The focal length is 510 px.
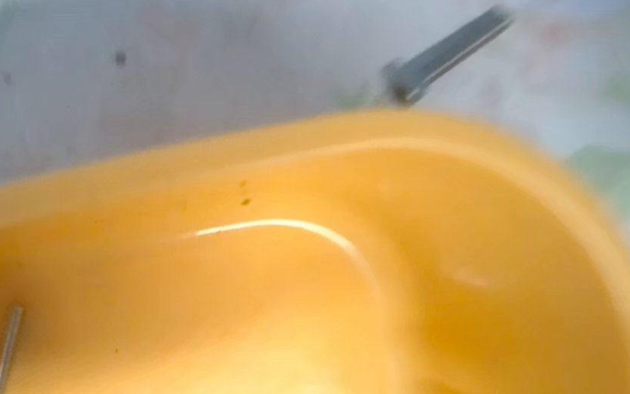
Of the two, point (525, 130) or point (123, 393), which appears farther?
point (525, 130)

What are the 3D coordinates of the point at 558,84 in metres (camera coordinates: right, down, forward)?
(0.062, -0.028, 0.171)

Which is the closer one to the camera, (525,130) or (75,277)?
(75,277)

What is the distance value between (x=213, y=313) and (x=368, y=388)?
0.050m

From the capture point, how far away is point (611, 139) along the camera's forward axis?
0.178 meters

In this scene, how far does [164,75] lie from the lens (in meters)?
0.134

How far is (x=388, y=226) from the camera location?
0.484ft

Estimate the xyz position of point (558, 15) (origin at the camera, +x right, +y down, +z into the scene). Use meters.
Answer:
(0.061, -0.045, 0.170)

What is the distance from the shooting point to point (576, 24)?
0.564ft

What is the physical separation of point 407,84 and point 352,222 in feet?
0.126

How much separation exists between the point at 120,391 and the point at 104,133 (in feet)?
0.221

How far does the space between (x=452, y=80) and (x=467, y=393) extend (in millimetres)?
79

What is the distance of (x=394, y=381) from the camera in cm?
15.9

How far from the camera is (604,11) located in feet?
0.572

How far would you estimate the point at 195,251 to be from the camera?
13.8cm

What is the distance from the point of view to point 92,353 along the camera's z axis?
0.422ft

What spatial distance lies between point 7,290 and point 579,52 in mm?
169

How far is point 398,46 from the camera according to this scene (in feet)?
0.510

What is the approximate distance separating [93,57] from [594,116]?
14.0 cm

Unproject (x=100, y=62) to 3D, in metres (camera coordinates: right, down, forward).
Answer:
(-0.056, -0.033, 0.128)
